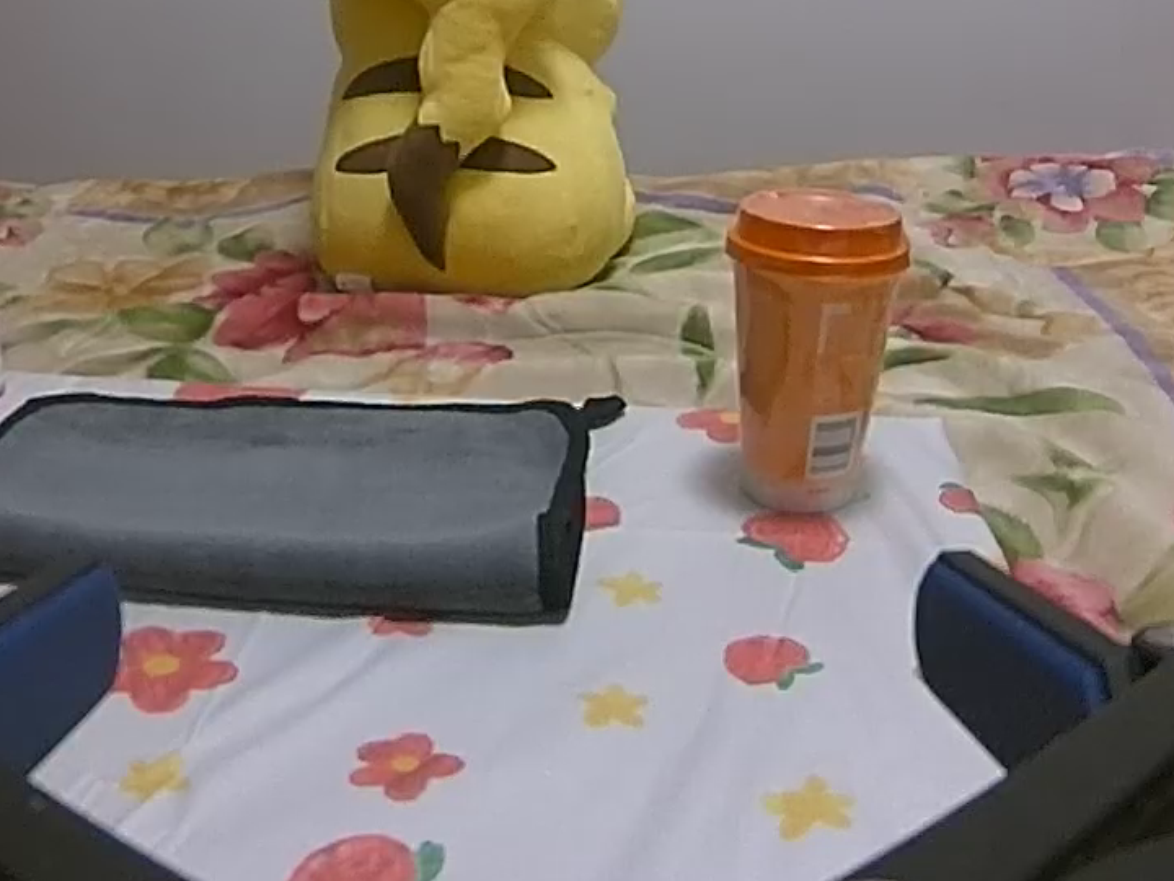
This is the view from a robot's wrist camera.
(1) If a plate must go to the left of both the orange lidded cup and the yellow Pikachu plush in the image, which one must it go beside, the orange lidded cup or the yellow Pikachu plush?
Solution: the yellow Pikachu plush
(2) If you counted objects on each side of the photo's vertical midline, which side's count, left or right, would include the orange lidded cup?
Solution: right
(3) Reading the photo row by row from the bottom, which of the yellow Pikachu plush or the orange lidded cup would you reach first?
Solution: the orange lidded cup
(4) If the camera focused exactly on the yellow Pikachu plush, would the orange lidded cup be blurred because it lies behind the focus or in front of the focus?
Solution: in front of the focus
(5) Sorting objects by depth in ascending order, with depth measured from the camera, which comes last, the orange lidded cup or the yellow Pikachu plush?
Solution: the yellow Pikachu plush
